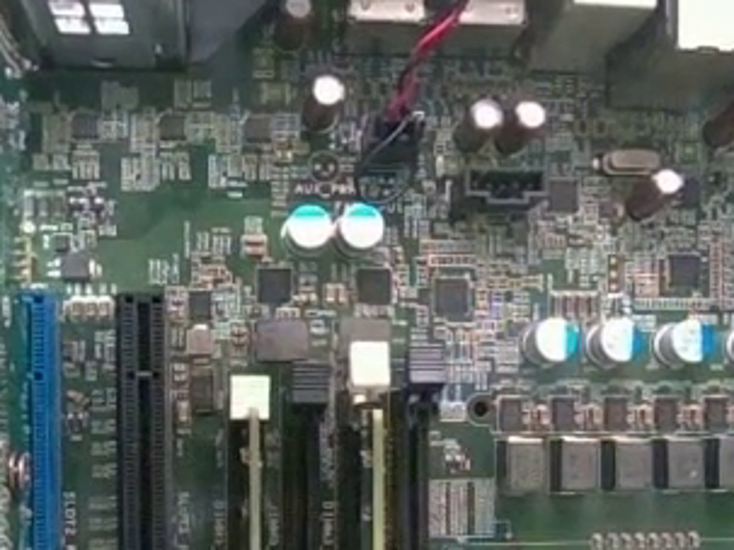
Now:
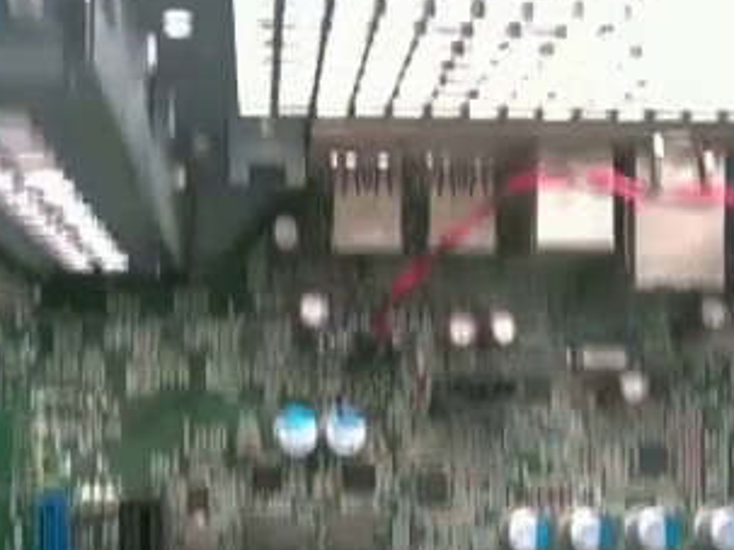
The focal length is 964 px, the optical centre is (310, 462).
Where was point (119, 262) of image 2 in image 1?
[120, 24]
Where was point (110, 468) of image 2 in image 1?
[103, 271]
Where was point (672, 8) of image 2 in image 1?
out of view
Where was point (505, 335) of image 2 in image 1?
[532, 121]
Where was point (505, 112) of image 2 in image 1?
out of view
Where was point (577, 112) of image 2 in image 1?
out of view
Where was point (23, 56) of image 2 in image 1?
out of view
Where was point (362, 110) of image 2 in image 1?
out of view
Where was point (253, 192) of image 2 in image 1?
out of view
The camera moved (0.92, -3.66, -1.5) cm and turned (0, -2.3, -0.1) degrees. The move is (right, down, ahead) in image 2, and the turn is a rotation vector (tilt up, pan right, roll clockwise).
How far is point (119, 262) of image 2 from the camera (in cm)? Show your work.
Match in image 1: (120, 24)
Lens distortion: small
Without the rotation = (120, 24) rotated by (0, 2.3, 0.1) degrees = (161, 27)
Shift in y = 27 − 262 = -235 px
Pixels from centre = 27 − 462 = -435 px
Depth = (focal length × move down − pixels from centre × move ahead) / shift = (964 × (-3.66) − (-435) × (-1.5)) / (-235) = (-3528.24 − 652.5) / (-235) = -4180.74 / (-235) = 17.8 cm
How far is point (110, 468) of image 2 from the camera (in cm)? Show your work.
Match in image 1: (103, 271)
Lens distortion: small
Without the rotation = (103, 271) rotated by (0, 2.3, 0.1) degrees = (143, 272)
Shift in y = 272 − 468 = -196 px
Pixels from centre = 272 − 462 = -190 px
Depth = (focal length × move down − pixels from centre × move ahead) / shift = (964 × (-3.66) − (-190) × (-1.5)) / (-196) = (-3528.24 − 285) / (-196) = -3813.24 / (-196) = 19.5 cm
